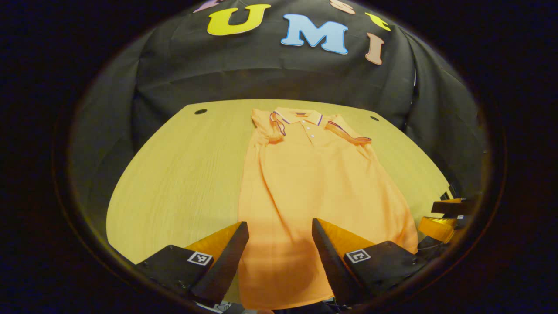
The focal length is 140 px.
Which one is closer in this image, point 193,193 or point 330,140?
point 193,193

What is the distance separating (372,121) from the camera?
57.7 centimetres

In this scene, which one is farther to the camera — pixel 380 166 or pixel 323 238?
pixel 380 166

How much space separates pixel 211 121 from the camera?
1.424 feet

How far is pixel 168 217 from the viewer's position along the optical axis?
0.531 feet

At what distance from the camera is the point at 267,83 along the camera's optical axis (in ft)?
2.07

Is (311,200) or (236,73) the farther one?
(236,73)

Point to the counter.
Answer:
(174, 174)

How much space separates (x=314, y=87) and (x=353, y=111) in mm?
262

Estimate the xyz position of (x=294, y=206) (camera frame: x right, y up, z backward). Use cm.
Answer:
(2.4, -8.3, -20.7)

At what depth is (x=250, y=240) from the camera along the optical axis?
0.16 meters

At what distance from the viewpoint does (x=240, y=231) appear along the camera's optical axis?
11.8 cm

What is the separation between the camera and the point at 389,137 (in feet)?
1.51

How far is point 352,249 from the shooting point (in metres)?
0.07

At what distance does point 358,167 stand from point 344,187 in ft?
0.28

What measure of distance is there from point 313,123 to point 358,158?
20.6 cm

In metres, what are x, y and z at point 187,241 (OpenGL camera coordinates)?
(-0.136, -0.136, -0.139)

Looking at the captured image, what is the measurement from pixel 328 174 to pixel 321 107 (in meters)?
0.50
